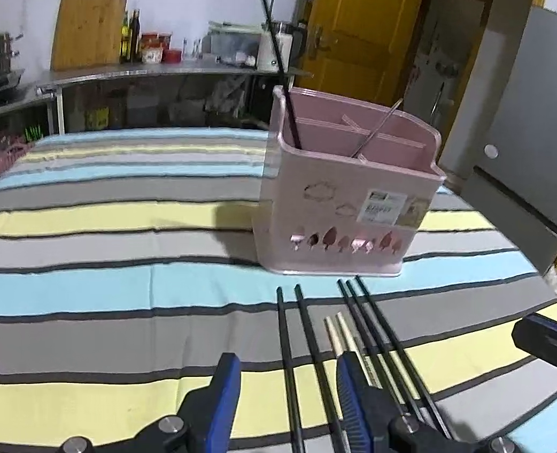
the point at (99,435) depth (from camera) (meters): 0.139
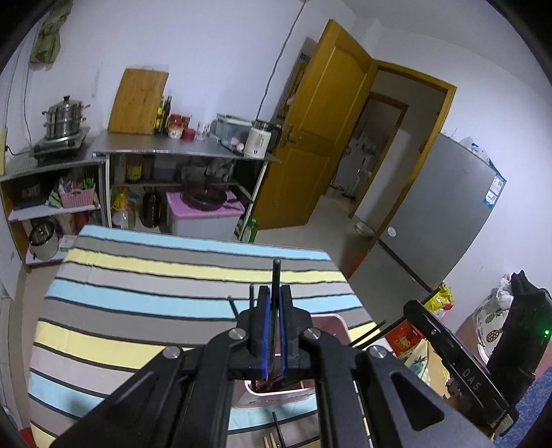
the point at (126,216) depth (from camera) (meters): 1.159
